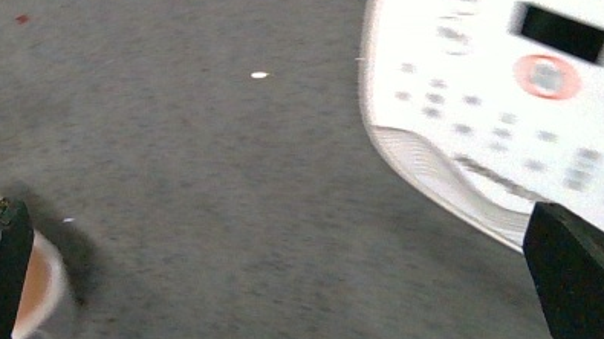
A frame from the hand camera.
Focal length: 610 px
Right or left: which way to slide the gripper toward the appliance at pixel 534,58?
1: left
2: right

2: right

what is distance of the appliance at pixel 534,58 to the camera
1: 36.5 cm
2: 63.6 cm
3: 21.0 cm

3: 21.0 cm

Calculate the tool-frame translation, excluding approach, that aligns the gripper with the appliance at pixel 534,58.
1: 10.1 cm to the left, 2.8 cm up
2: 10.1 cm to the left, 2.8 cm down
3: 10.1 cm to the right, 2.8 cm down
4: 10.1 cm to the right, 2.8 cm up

3: 10.1 cm to the right, 2.8 cm down

